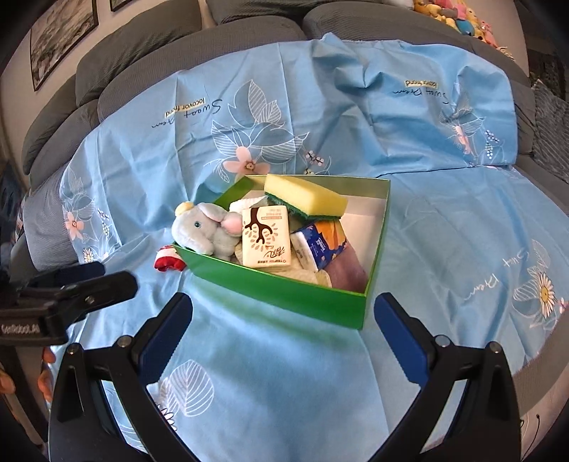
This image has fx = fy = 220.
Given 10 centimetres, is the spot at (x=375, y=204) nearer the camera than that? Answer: No
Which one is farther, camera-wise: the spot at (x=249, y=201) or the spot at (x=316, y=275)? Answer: The spot at (x=249, y=201)
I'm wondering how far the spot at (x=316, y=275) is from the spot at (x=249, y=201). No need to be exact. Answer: ~16 centimetres
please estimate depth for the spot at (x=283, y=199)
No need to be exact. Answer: ~25 centimetres
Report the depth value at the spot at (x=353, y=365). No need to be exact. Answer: ~18 centimetres
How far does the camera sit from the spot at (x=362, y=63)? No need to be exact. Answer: ~35 centimetres
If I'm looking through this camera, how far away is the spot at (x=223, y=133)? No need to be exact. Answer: ~38 centimetres
